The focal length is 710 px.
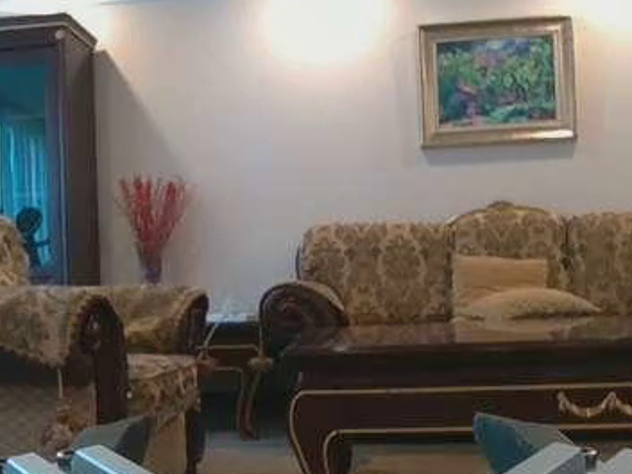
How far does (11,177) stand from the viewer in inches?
143.09

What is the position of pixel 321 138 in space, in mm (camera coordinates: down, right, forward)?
(-533, 28, 3909)

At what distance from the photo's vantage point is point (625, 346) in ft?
5.215

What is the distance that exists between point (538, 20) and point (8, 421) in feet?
10.960

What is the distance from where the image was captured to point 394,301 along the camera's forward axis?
11.338ft

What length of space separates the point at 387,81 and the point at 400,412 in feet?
8.530

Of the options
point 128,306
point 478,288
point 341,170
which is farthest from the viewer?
point 341,170

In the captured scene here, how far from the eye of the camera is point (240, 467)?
2.548 metres

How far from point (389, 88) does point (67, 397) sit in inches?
110.49

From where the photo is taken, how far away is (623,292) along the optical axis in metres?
3.364

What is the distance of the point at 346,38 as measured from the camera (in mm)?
3943

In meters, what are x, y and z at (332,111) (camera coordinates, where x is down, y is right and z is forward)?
(-0.680, 0.087, 3.916)

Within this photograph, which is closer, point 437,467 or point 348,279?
point 437,467

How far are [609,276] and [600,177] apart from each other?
64.3cm

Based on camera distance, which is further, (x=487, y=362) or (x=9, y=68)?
(x=9, y=68)

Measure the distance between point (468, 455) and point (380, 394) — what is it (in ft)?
3.590

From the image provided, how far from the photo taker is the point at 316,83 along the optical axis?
154.91 inches

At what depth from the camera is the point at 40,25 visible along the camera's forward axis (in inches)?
139.25

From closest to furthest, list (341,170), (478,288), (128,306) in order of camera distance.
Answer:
1. (128,306)
2. (478,288)
3. (341,170)

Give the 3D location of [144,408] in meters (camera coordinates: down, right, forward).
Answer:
(0.434, -0.432, 1.749)

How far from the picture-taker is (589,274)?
3417 mm

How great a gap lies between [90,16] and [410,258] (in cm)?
229.5

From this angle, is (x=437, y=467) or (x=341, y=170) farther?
(x=341, y=170)
